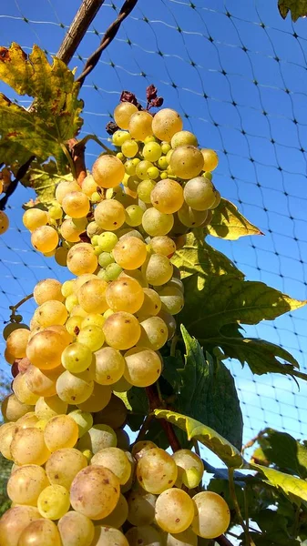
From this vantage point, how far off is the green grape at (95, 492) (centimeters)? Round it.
about 24 cm
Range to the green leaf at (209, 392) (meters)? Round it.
about 0.31 m
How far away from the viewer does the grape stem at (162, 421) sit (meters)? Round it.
about 0.29 m
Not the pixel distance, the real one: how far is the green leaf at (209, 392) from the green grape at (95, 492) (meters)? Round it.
about 0.08 m
